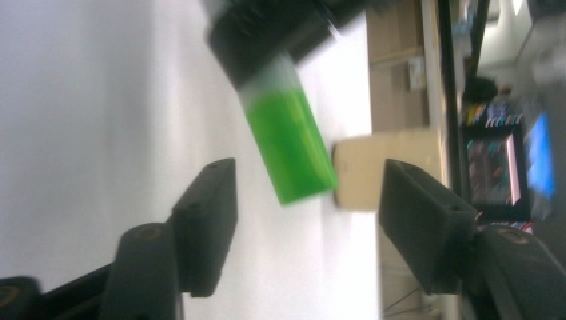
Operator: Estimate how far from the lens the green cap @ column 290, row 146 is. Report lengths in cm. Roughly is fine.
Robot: The camera is 10 centimetres from the green cap @ column 290, row 146.
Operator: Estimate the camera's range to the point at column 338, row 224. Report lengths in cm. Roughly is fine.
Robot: It's about 34 centimetres away.
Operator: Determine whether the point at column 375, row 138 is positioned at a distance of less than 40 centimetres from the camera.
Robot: Yep.
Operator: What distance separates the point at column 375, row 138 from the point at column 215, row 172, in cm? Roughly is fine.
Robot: They're about 25 centimetres apart.
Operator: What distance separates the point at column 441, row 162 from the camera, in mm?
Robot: The depth is 269 millimetres.
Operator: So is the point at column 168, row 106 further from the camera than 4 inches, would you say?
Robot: Yep.
